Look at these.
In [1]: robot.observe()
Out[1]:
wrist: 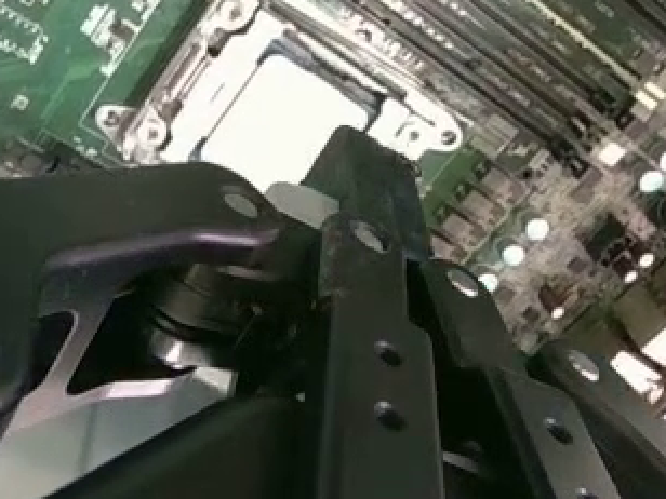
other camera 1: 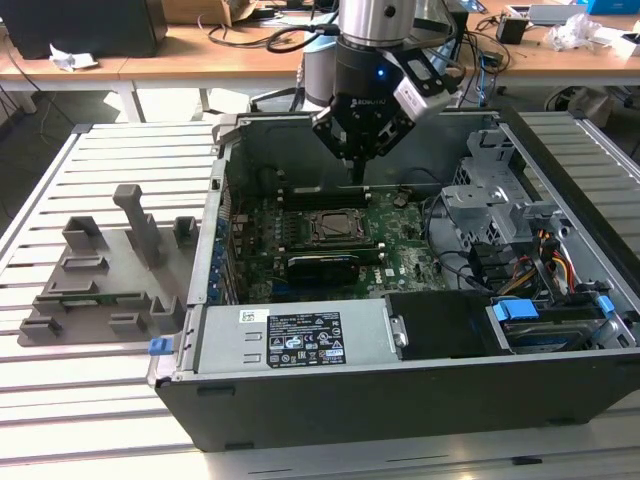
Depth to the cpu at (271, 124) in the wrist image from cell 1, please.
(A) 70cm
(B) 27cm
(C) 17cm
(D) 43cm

B

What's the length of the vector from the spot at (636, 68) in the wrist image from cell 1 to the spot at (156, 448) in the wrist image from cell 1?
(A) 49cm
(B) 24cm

B

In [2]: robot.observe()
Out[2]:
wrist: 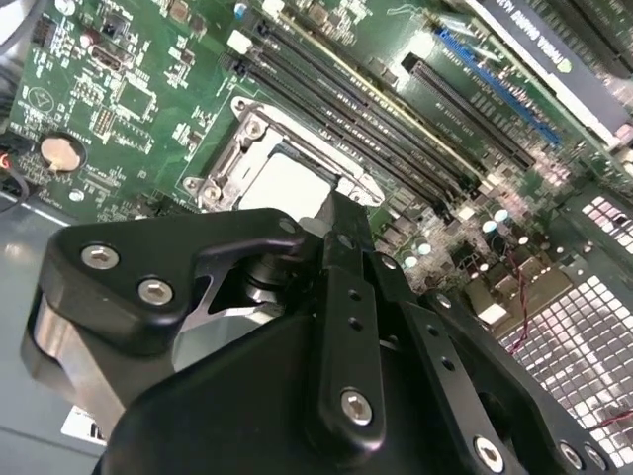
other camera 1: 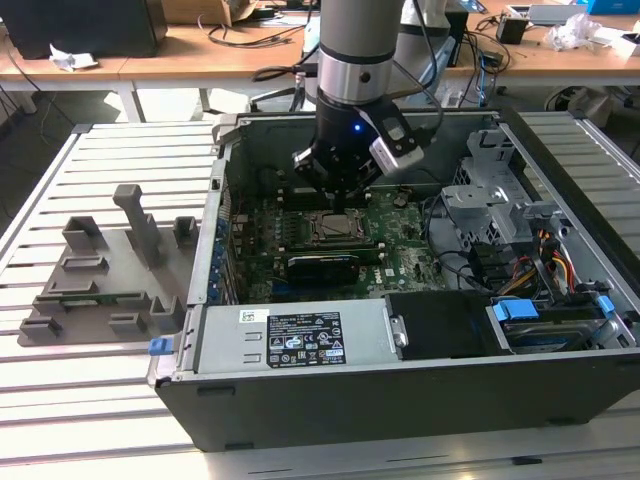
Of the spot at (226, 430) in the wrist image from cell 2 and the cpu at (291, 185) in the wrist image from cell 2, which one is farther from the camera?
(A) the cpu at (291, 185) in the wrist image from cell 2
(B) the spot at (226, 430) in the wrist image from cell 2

A

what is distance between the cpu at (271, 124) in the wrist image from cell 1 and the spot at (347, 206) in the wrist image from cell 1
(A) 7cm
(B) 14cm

B

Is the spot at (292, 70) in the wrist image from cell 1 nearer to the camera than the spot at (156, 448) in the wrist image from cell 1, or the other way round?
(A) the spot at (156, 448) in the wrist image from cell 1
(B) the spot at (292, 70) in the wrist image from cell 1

A

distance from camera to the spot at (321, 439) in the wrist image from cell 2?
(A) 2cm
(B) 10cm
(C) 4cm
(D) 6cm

D

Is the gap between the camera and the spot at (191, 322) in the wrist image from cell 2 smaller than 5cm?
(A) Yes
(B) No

B

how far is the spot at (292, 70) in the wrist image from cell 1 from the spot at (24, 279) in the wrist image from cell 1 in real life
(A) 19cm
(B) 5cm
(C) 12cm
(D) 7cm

A

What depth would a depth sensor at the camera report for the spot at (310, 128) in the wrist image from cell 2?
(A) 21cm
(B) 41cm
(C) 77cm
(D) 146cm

A

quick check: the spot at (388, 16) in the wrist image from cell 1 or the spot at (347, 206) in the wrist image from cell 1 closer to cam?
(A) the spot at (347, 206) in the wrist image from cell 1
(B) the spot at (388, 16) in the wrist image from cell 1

A

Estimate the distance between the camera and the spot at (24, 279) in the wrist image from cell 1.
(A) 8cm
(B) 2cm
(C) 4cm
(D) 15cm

A

